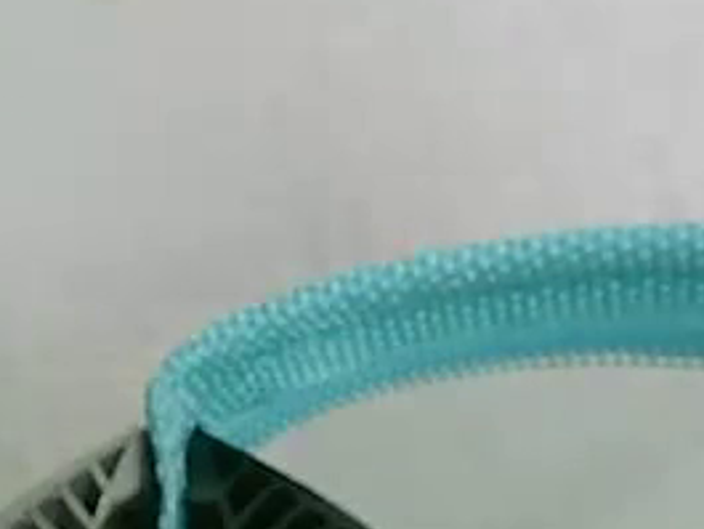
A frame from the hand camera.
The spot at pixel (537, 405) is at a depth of twenty-nine centimetres.
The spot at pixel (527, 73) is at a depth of thirty-two centimetres.
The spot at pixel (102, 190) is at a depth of thirty-four centimetres.
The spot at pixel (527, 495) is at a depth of twenty-eight centimetres.
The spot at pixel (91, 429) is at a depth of thirty-one centimetres.
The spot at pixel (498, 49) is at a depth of thirty-two centimetres.
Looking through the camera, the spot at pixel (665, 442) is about twenty-eight centimetres away.
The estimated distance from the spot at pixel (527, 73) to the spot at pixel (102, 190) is twelve centimetres.
